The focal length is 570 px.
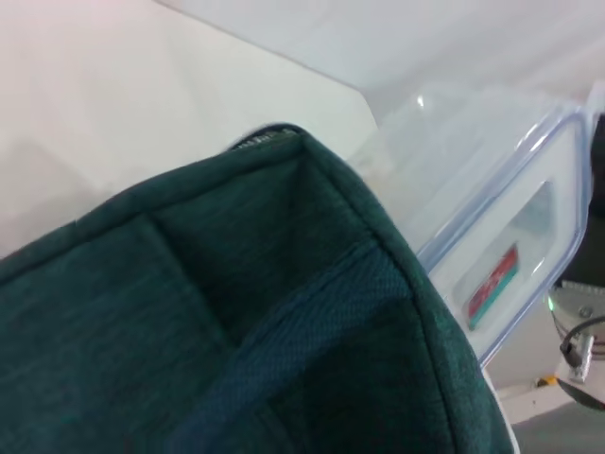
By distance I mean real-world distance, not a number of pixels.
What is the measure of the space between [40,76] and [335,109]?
1.523ft

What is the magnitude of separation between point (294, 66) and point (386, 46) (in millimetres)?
125

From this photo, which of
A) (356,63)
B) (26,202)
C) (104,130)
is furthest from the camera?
(356,63)

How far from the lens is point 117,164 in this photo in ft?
1.217

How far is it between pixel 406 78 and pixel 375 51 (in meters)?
0.152

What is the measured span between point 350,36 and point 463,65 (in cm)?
31.0

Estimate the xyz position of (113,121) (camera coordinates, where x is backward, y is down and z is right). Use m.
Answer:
(-0.384, -0.072, -0.121)

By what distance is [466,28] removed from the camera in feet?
2.528

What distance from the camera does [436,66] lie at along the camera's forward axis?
0.864 meters

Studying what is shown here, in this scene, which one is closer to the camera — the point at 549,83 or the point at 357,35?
the point at 357,35

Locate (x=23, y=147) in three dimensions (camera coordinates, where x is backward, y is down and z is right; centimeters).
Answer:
(-31.5, -4.5, -14.8)

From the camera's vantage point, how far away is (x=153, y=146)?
410mm

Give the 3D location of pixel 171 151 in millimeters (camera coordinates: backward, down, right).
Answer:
(-424, -57, -92)

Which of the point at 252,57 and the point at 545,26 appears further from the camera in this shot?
the point at 545,26

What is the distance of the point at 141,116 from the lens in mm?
411

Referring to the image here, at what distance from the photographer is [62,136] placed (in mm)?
341

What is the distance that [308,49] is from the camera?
2.172ft

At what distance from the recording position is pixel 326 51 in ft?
2.243

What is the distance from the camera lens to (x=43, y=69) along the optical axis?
0.349 meters

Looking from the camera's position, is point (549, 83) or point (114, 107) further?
point (549, 83)

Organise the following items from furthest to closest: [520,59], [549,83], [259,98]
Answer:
[549,83] > [520,59] > [259,98]

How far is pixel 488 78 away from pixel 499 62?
0.059m

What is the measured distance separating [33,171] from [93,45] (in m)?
0.124
